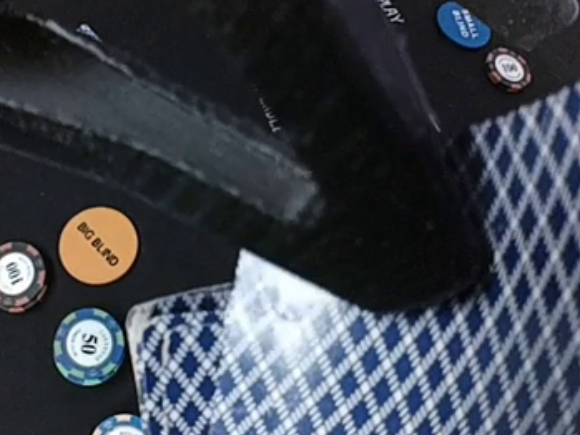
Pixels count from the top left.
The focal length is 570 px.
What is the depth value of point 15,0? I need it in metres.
About 0.385 m
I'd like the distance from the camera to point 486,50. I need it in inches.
About 17.0 in
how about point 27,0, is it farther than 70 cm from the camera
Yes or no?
No
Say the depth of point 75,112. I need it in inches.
About 2.1 in
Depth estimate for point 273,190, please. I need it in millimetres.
About 54 mm
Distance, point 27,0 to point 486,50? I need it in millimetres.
About 367 mm
